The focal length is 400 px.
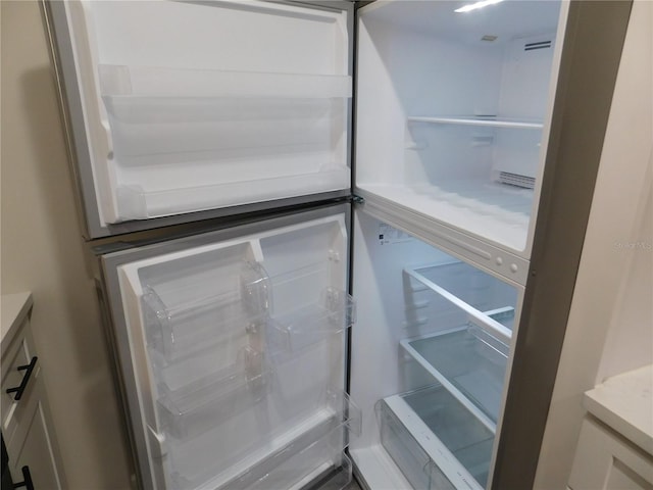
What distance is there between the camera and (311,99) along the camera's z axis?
1.02 meters

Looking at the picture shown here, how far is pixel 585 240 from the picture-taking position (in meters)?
0.71

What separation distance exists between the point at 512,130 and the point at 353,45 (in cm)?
63

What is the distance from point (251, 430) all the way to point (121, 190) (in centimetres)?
79

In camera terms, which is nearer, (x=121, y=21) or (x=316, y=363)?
(x=121, y=21)

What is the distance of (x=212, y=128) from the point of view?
2.90 ft

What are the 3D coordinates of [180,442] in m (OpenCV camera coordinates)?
(-0.38, 0.51, 1.03)

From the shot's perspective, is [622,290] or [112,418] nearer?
[622,290]

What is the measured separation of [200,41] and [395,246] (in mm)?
873

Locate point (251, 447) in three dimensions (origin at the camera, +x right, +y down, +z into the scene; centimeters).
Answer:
(-22, 60, 118)

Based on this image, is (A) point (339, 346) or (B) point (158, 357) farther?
(A) point (339, 346)

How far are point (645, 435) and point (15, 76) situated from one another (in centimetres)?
154

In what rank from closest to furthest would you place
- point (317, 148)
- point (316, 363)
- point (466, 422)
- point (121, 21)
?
point (121, 21) < point (317, 148) < point (316, 363) < point (466, 422)

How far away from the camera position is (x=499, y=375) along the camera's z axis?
1.45 m

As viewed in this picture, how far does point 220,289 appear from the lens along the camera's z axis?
1007 millimetres

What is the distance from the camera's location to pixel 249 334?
1070mm

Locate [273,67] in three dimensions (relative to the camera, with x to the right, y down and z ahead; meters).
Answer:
(-0.13, -0.42, 0.95)

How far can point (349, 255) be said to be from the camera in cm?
127

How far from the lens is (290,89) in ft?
3.00

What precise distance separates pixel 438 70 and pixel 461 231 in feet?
2.27

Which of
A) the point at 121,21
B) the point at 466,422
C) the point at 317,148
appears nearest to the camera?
the point at 121,21

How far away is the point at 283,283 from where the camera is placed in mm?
1144

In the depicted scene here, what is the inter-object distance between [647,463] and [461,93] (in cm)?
111
